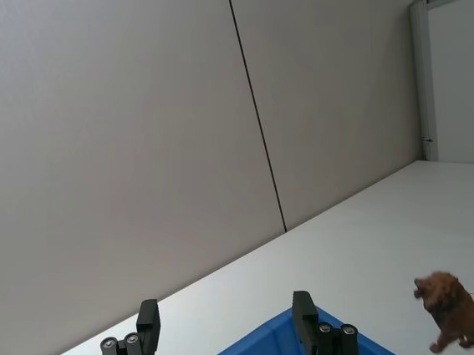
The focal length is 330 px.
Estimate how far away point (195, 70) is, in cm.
53.5
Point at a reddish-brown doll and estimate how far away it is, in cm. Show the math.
Location: (446, 307)
Edges: (436, 271), (456, 340)
Apparent size = √((456 - 436)² + (340 - 271)²) = 72 px
Physical size ≈ 5.3 cm
Distance = focal length × physical size / apparent size = 330 × 5.3 / 72 = 24.3 cm
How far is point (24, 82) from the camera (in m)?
0.431
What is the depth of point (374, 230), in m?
0.574
